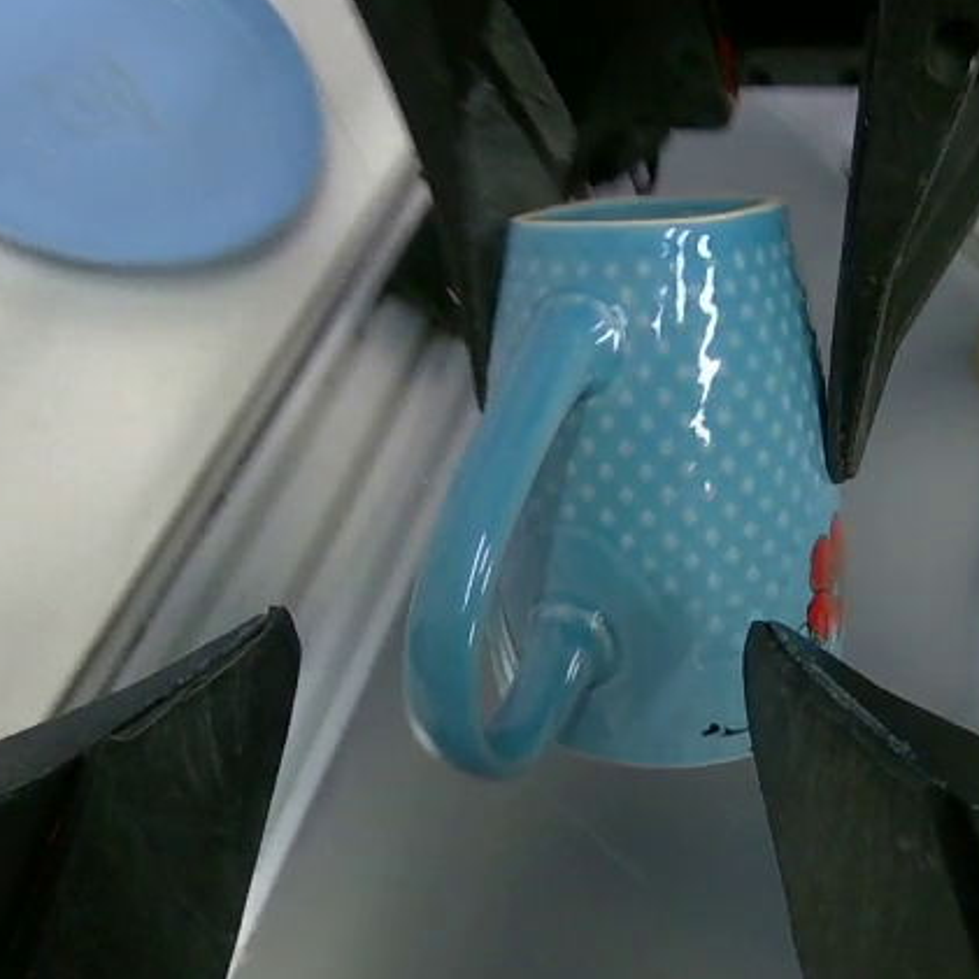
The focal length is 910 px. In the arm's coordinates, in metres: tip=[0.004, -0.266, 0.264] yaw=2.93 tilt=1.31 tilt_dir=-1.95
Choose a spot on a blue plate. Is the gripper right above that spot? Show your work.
Blue plate: at (70, 103)
Going straight down, the gripper lands at: (189, 777)
Offset right in the picture ≈ -0.097 m
Offset up in the picture ≈ 0.283 m
Picture right, in the arm's axes = (cos(yaw), sin(yaw)) = (cos(2.93), sin(2.93)) = (-0.978, 0.210)
Picture up, in the arm's axes = (-sin(yaw), cos(yaw)) = (-0.210, -0.978)
Move = offset right × picture right + offset up × picture up = -0.097 × (-0.978, 0.210) + 0.283 × (-0.210, -0.978) = (0.035, -0.297) m
Goal = tip + move = (0.004, -0.266) + (0.035, -0.297) = (0.039, -0.563) m
Length of the move = √(0.035² + (-0.297)²) = 0.299 m
Lined up (within 0.02 m)? 0.299 ≥ 0.02, so no
